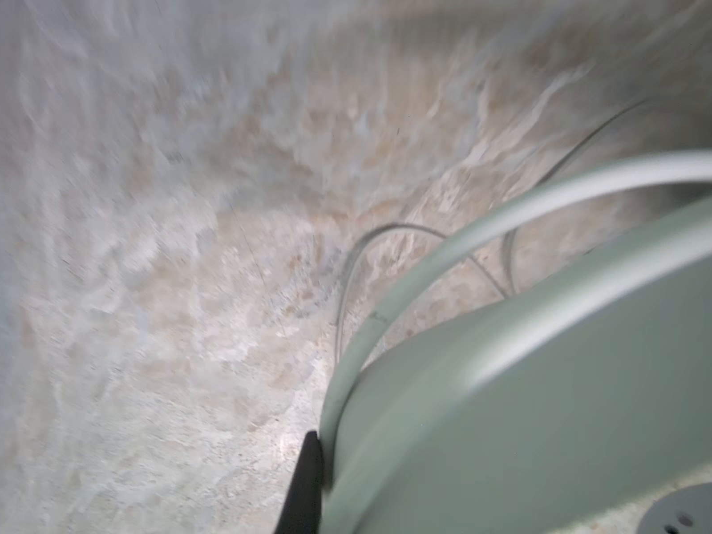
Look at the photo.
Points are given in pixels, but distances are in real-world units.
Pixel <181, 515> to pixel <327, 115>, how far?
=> Approximately 319 millimeters
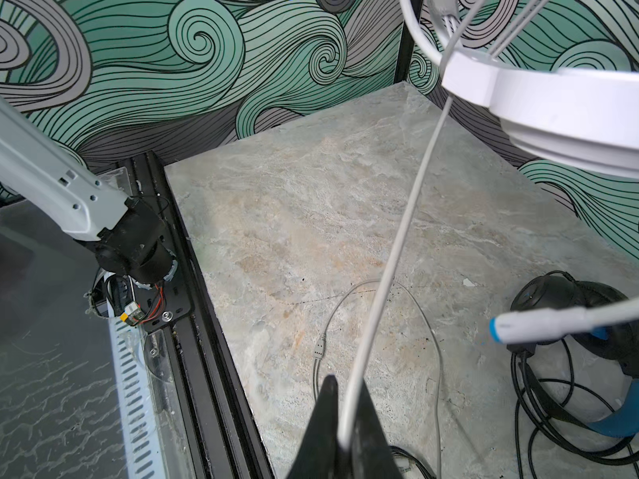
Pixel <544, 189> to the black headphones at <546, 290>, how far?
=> Approximately 351 millimeters
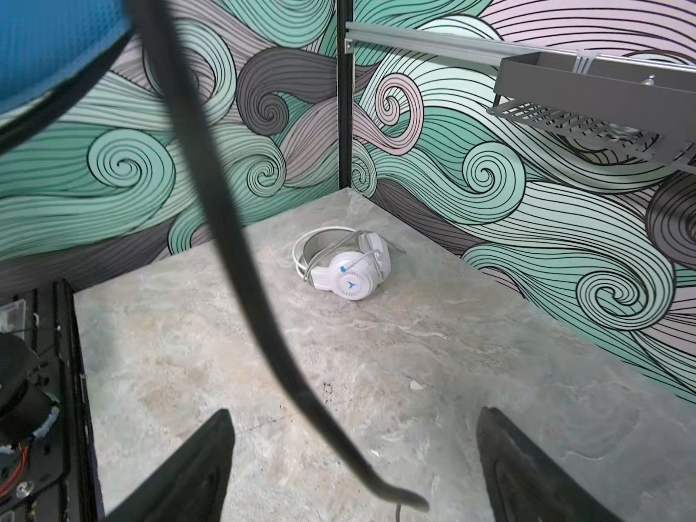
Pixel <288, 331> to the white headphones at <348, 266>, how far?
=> Approximately 156 millimeters
